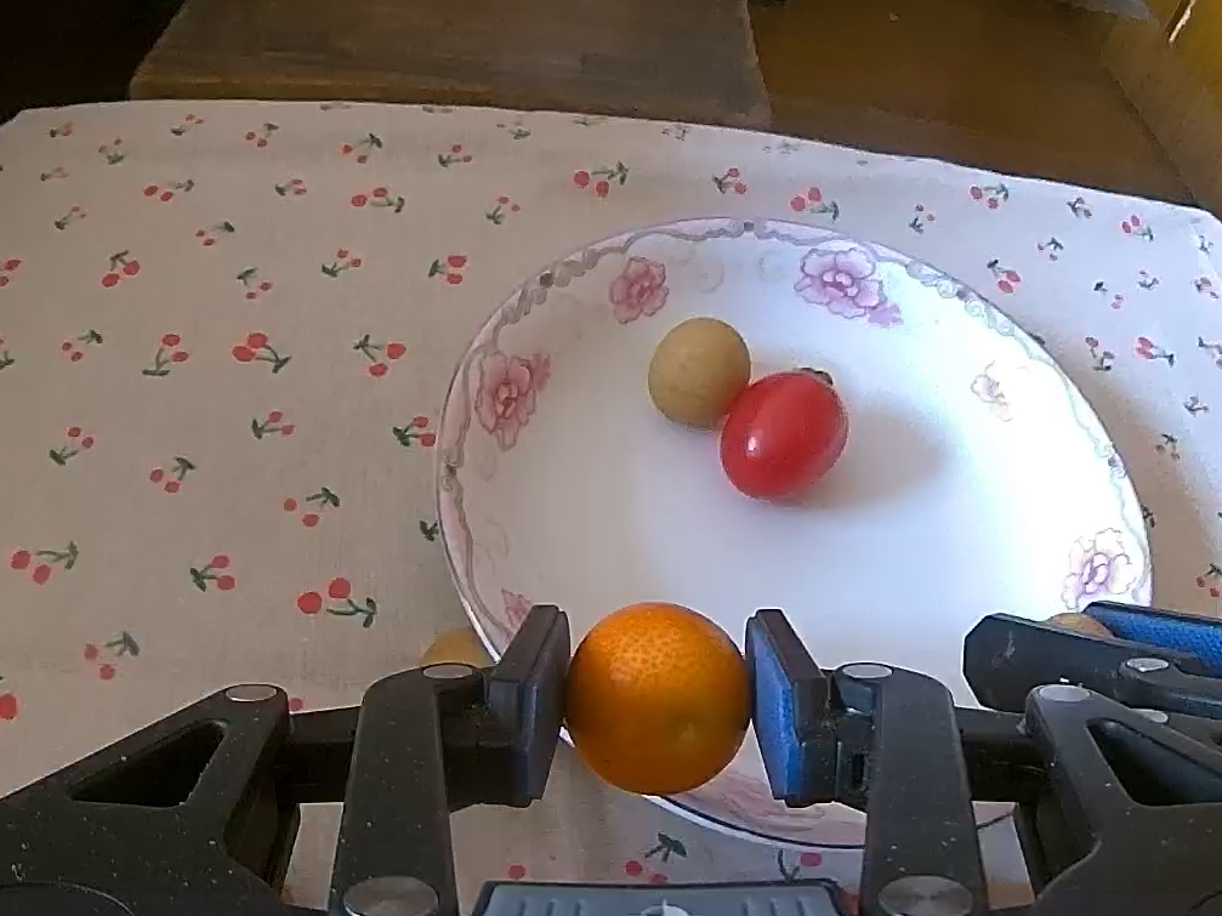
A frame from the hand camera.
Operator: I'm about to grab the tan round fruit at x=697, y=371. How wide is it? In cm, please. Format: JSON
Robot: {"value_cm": 2.5}
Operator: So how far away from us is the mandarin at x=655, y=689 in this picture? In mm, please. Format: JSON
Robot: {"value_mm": 133}
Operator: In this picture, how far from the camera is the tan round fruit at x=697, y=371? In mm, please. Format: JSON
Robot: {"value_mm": 240}
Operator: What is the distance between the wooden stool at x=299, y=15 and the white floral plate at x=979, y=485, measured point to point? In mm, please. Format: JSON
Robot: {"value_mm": 344}
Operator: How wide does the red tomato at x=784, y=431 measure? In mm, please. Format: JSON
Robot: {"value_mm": 34}
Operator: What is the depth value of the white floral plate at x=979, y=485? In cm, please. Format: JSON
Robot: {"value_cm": 25.6}
